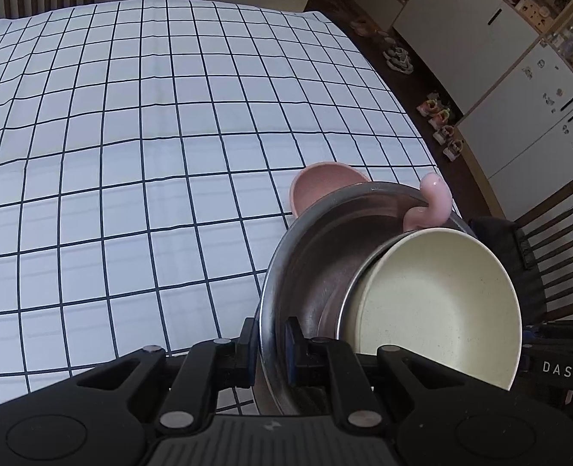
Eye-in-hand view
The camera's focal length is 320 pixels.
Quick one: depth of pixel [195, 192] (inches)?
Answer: Approximately 11.2 in.
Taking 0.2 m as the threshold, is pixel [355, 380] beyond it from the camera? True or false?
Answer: false
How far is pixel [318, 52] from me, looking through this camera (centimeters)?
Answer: Somewhere near 45.8 cm.
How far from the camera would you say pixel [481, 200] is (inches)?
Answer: Depth: 67.4 in.
